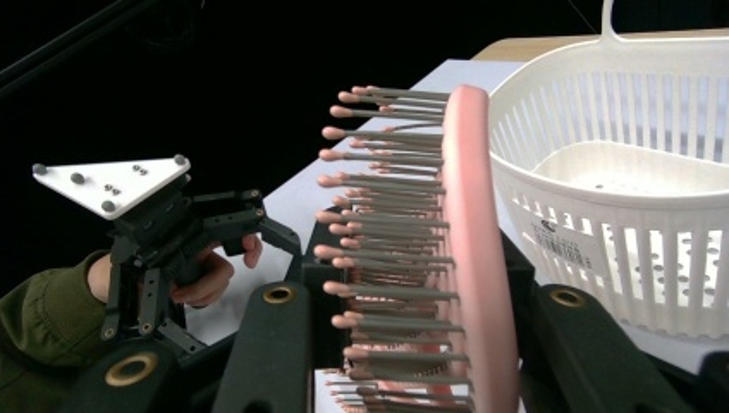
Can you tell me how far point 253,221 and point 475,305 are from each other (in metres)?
0.256

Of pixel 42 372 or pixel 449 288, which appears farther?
pixel 42 372

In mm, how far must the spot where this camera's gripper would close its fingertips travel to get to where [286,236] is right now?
201

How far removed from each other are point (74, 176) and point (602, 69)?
32.6 centimetres

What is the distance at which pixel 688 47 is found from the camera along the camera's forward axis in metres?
0.181

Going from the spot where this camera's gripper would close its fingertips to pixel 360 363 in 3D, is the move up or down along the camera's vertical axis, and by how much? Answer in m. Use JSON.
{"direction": "down", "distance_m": 0.025}

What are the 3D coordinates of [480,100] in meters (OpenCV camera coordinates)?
(0.024, -0.021, 0.076)

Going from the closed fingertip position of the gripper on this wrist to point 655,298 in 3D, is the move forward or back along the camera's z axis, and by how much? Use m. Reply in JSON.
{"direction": "forward", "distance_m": 0.053}

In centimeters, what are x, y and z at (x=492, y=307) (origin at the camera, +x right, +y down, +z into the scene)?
(2.2, 1.7, 6.3)

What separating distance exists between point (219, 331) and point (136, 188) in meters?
0.182

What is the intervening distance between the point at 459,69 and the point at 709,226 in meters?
0.453

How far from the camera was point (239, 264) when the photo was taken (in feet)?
1.380

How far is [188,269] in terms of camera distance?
11.65 inches

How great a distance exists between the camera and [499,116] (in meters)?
0.239

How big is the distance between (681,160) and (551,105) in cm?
8.1

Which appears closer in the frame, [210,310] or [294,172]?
[210,310]

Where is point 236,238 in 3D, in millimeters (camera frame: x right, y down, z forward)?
(-104, 26, 304)

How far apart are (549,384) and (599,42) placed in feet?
0.720

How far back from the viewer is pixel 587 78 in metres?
0.233

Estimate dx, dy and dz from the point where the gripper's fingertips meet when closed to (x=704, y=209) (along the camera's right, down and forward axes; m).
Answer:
(0.104, -0.006, 0.010)

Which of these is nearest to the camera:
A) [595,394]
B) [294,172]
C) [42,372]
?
[595,394]

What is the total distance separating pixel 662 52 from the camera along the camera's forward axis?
19.1cm

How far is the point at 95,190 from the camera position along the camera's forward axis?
225 millimetres

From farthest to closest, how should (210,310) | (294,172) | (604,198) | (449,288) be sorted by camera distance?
(294,172), (210,310), (604,198), (449,288)

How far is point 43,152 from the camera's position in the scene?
828 mm

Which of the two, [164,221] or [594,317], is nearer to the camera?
[594,317]

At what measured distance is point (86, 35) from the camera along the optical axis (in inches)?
30.44
